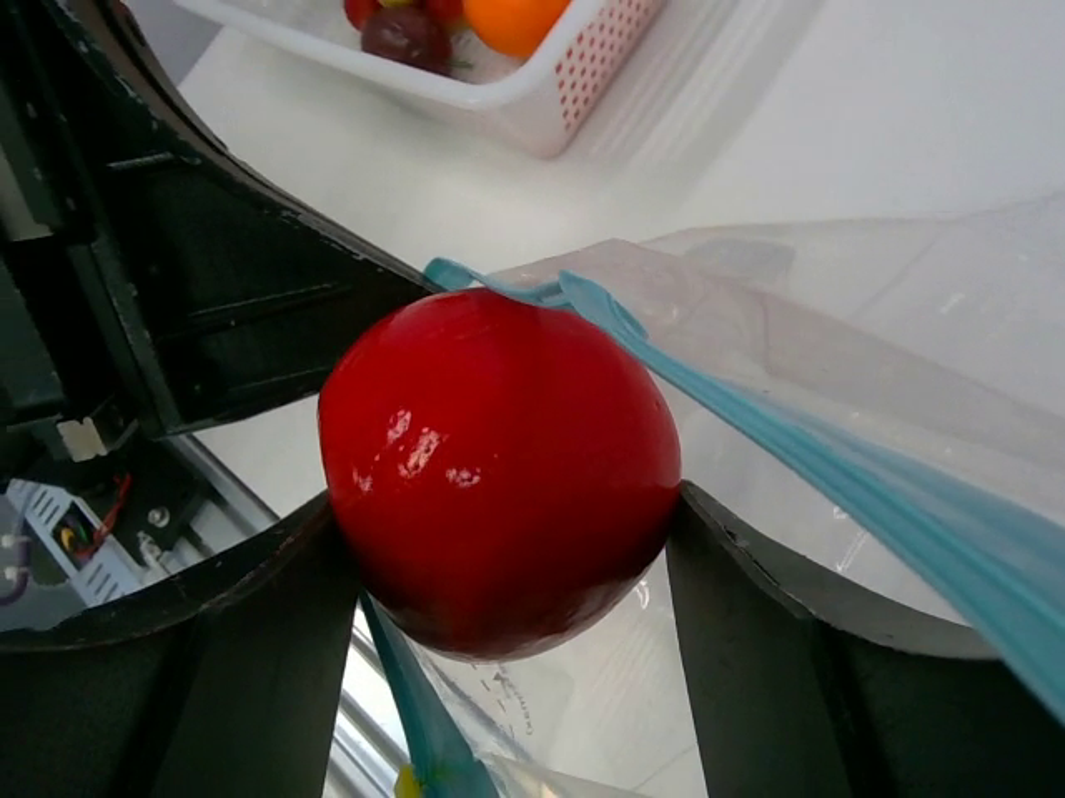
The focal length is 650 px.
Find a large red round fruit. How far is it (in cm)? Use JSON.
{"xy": [501, 448], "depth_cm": 10.8}
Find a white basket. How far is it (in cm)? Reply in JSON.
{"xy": [530, 103], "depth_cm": 34.1}
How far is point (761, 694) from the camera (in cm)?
8.5
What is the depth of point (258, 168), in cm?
52.7
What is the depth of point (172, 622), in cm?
6.9
